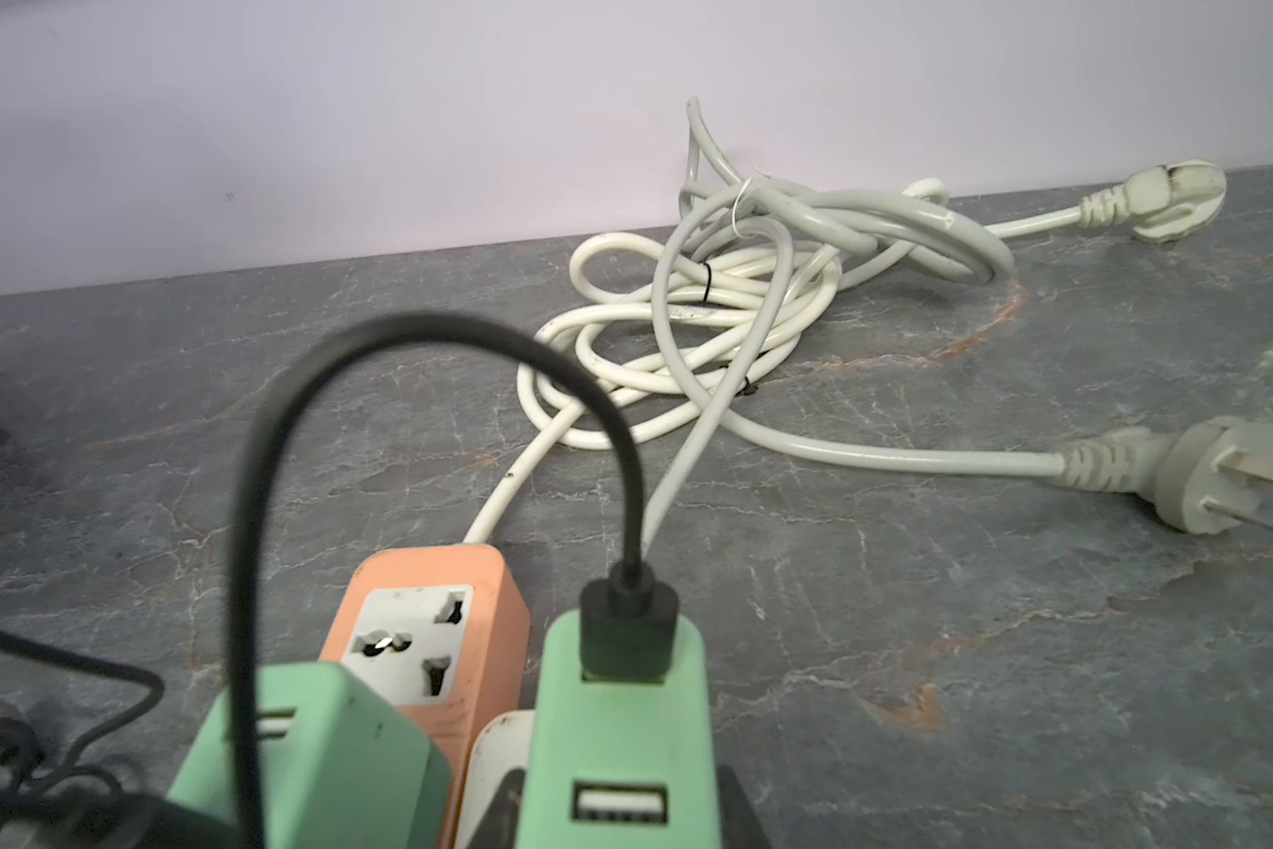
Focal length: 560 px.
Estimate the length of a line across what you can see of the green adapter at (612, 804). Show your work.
Actual size ≈ 2.4 cm
Edge pixels: (523, 799), (718, 810)
Size in the image = √((718 − 523)² + (810 − 799)²) = 195 px
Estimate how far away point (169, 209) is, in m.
0.459
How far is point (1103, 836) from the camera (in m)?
0.129
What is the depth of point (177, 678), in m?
0.197
